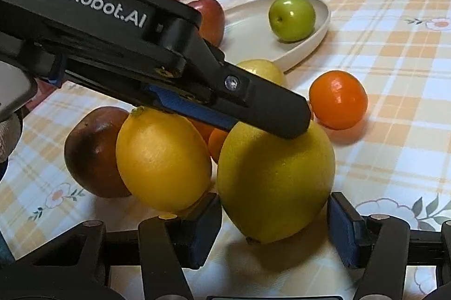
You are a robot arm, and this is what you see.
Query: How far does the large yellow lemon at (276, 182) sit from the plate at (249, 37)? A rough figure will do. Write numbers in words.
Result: two hundred sixty-eight millimetres
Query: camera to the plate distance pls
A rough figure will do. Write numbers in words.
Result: three hundred seventy-seven millimetres
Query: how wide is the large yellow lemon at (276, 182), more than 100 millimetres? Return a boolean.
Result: false
